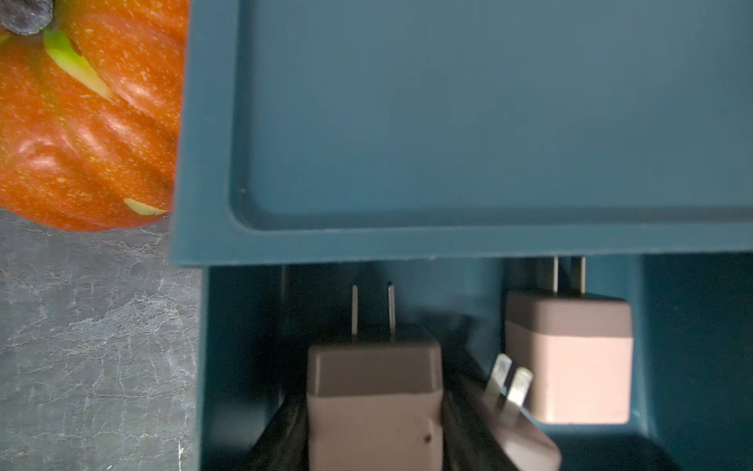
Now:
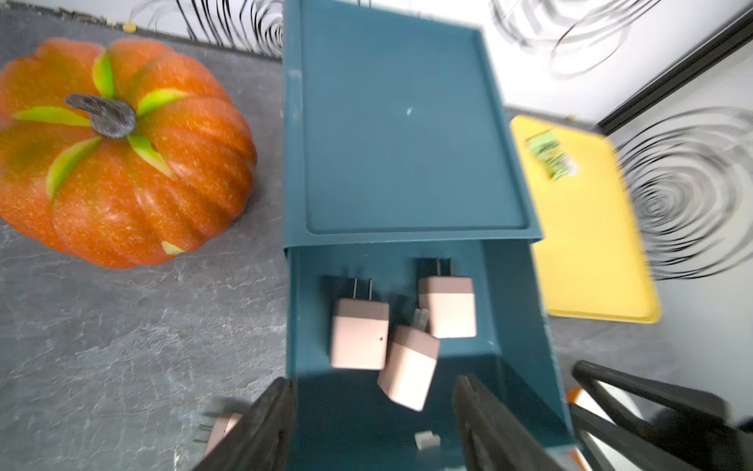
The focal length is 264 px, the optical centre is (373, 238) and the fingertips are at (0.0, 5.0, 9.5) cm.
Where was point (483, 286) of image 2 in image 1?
[639, 311]
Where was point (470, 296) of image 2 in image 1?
[625, 343]
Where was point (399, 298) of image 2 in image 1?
[464, 320]
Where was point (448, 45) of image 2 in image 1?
out of view
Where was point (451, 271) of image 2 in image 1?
[583, 281]
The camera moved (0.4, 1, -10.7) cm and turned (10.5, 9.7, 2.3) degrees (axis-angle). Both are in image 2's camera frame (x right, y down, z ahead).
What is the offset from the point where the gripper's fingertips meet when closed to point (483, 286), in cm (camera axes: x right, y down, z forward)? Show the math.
In image 1: (639, 311)
Lens distortion: small
Corrected for the turn = (639, 311) rotated by (-10.5, -9.7, -2.3) degrees = (577, 342)
Parallax in x = 577 - 483 = 94 px
Pixels from centre = 577 - 373 = 204 px
Depth = (focal length · move right - pixels from centre · move ahead) / parallax = (264 · 0.4 - 204 · (-10.7)) / 94 = (105.6 - (-2182.8)) / 94 = 2288.4 / 94 = 24.3 cm
Right of the camera ≈ 10.2 cm
Down from the camera ≈ 4.2 cm
Offset = (right, down, depth) - fingertips = (10.2, 4.2, 24.3) - (0.0, 5.0, 9.5) = (10.2, -0.8, 14.8) cm
Would the fingertips close on that exact spot? no
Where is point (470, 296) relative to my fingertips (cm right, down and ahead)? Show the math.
In image 1: (625, 343)
Lens distortion: small
Corrected for the turn = (625, 343) rotated by (-10.5, -9.7, -2.3) degrees = (572, 375)
Parallax in x = 572 - 470 = 102 px
Pixels from centre = 572 - 373 = 199 px
Depth = (focal length · move right - pixels from centre · move ahead) / parallax = (264 · 0.4 - 199 · (-10.7)) / 102 = (105.6 - (-2129.3)) / 102 = 2234.9 / 102 = 21.9 cm
Right of the camera ≈ 8.1 cm
Down from the camera ≈ 4.5 cm
Offset = (right, down, depth) - fingertips = (8.1, 4.5, 21.9) - (0.0, 5.0, 9.5) = (8.1, -0.5, 12.4) cm
Would the fingertips close on that exact spot? no
